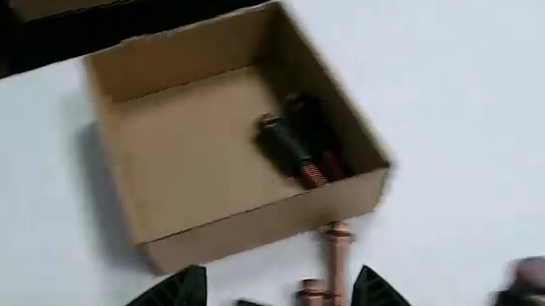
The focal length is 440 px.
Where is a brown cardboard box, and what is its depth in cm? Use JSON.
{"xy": [183, 94], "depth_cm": 35.1}
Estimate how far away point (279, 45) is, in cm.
34.0
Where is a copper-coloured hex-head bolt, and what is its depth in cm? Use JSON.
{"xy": [340, 236], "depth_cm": 26.7}
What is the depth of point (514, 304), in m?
0.17
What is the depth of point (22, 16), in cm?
112.2
